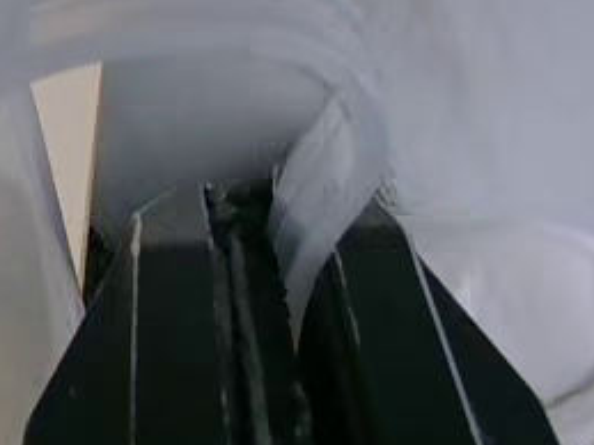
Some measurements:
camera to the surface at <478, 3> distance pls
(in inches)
31

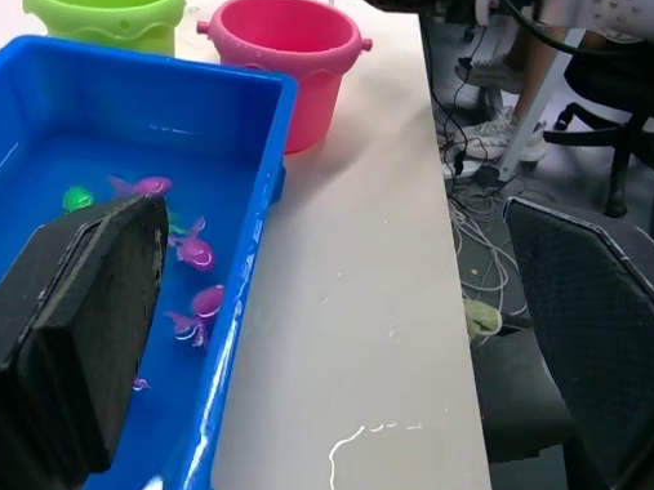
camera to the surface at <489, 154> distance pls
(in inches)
60

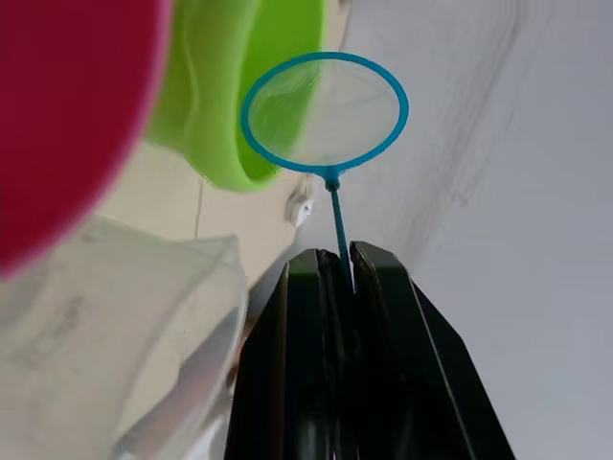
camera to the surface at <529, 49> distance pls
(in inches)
21

